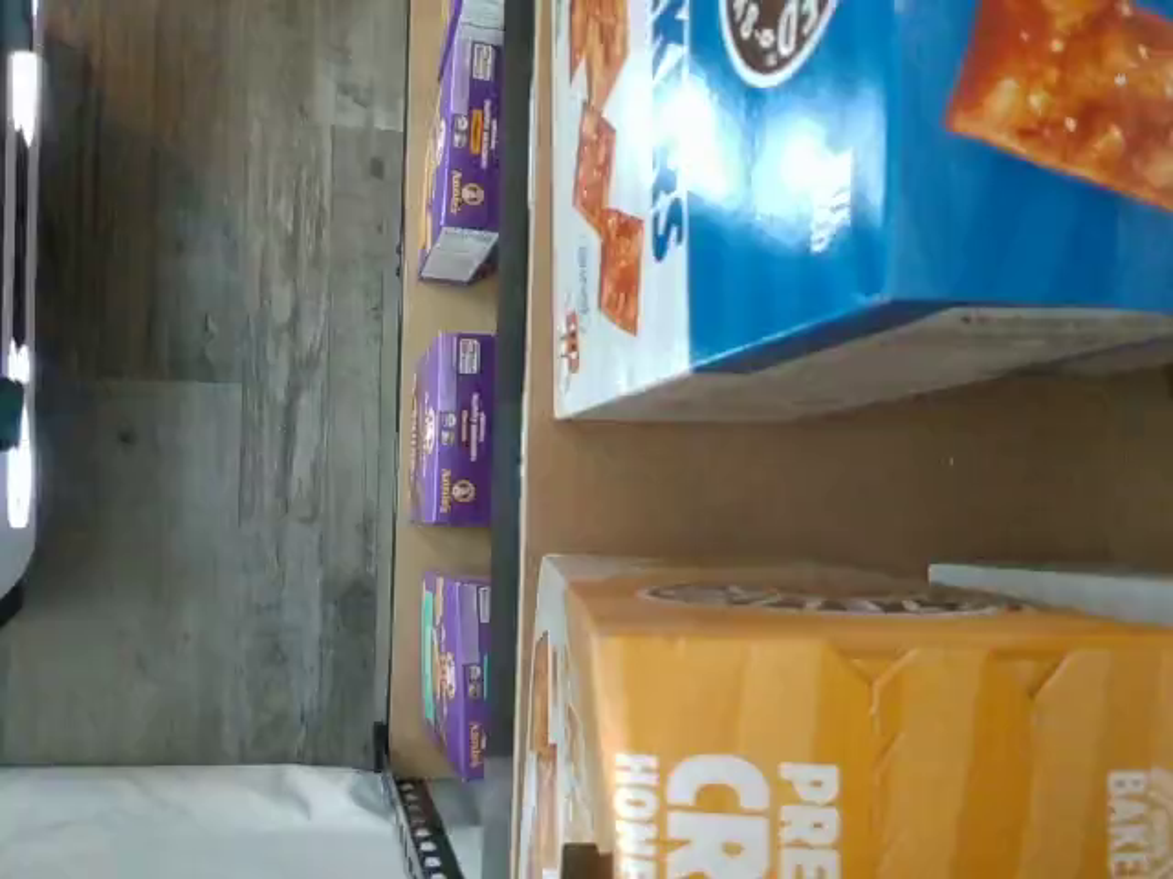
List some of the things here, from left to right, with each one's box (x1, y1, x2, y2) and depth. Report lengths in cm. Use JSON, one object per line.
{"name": "purple snack box", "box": [409, 333, 495, 527], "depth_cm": 77.6}
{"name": "purple snack box", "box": [420, 29, 502, 284], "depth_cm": 79.0}
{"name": "purple snack box", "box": [422, 571, 489, 780], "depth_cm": 78.9}
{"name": "blue cracker box", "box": [546, 0, 1173, 419], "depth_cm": 17.8}

